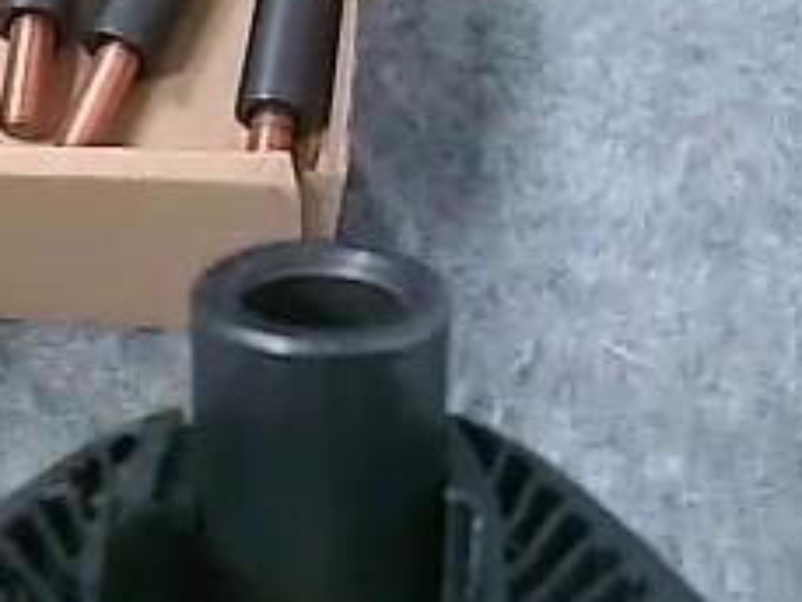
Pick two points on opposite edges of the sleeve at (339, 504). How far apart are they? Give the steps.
True size ≈ 2.0 cm
Edges: (194, 504), (446, 504)
Size in the image = 446 − 194 = 252 px
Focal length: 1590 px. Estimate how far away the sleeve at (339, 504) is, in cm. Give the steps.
Depth = focal length × true size / size in the image = 1590 × 2.0 / 252 = 12.6 cm
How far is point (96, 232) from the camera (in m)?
0.295
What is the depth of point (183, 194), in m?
0.280
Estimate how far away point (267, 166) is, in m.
0.277
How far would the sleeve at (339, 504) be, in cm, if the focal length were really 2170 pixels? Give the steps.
Depth = focal length × true size / size in the image = 2170 × 2.0 / 252 = 17.2 cm
